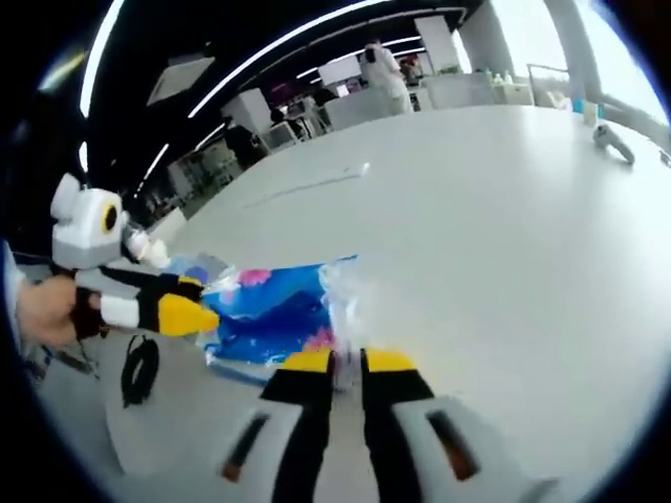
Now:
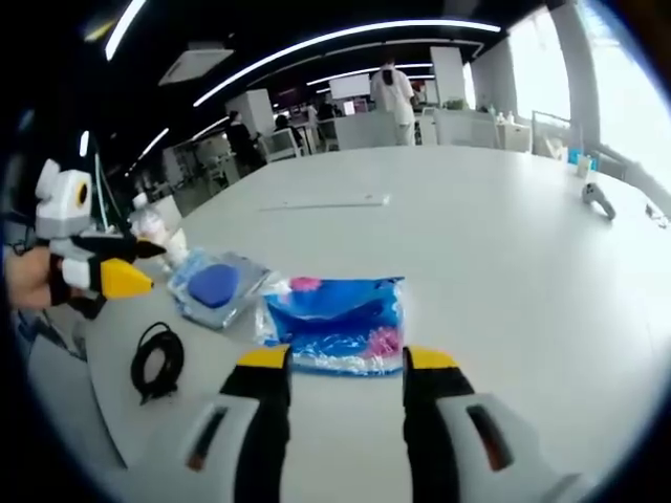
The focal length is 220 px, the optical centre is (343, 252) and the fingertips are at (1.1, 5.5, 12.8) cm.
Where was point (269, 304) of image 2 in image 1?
[211, 304]
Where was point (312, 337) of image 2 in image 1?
[252, 338]
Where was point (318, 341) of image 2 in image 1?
[257, 341]
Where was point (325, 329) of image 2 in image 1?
[261, 328]
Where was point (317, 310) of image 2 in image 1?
[250, 308]
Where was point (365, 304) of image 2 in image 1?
[291, 297]
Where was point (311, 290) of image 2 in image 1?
[259, 284]
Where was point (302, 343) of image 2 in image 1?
[242, 344]
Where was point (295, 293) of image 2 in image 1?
[241, 289]
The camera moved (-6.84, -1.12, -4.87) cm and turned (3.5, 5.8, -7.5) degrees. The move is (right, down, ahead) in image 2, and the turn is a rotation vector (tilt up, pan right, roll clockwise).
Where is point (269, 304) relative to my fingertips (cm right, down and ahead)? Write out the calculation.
Same point in image 1: (211, 304)
Lens distortion: too large to triangulate
Depth by eye ~ 19.8 cm
Right of the camera ~ -7.0 cm
Down from the camera ~ 5.0 cm
From the fingertips = (right, down, depth) - fingertips = (-7.0, 5.0, 19.8) - (1.1, 5.5, 12.8) = (-8.1, -0.5, 7.0) cm
Between the fingers? no
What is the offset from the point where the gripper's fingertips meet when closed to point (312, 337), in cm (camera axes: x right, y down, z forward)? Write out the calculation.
Same point in image 1: (252, 338)
Lens distortion: too large to triangulate
Depth by eye ~ 18.8 cm
Right of the camera ~ -2.7 cm
Down from the camera ~ 7.8 cm
From the fingertips = (right, down, depth) - fingertips = (-2.7, 7.8, 18.8) - (1.1, 5.5, 12.8) = (-3.8, 2.3, 6.0) cm
Between the fingers? no
